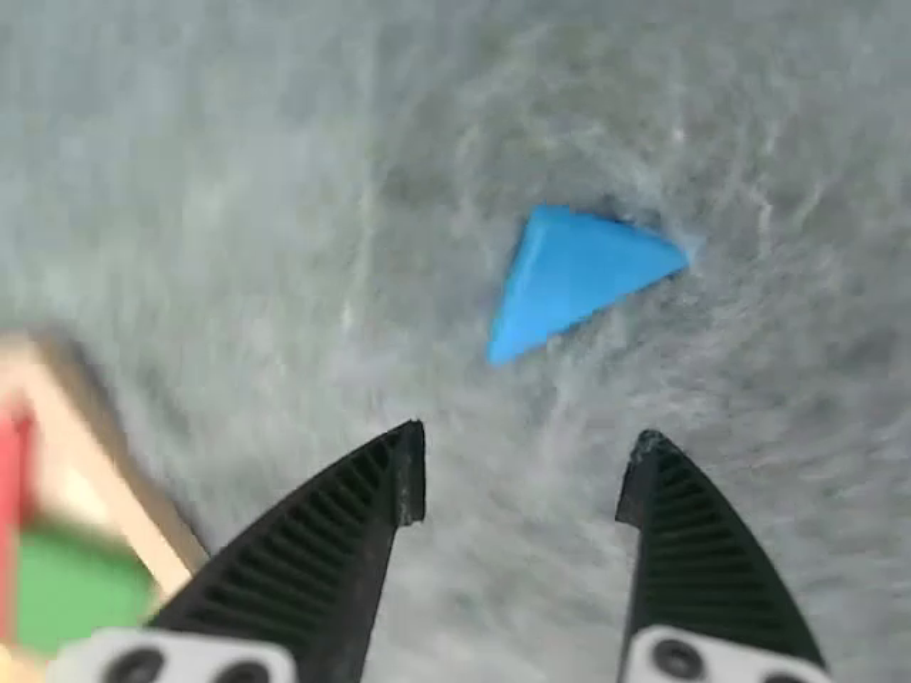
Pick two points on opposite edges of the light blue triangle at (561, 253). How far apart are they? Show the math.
Physical size ≈ 2.4 cm
Edges: (536, 206), (592, 312)
Apparent size = √((592 - 536)² + (312 - 206)²) = 120 px
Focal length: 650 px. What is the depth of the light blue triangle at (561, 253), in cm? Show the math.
Depth = focal length × physical size / apparent size = 650 × 2.4 / 120 = 13.0 cm
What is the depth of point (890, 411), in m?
0.143
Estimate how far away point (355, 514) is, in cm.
10.3
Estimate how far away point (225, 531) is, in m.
0.176
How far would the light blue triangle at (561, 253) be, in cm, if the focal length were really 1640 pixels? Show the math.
Depth = focal length × physical size / apparent size = 1640 × 2.4 / 120 = 32.8 cm
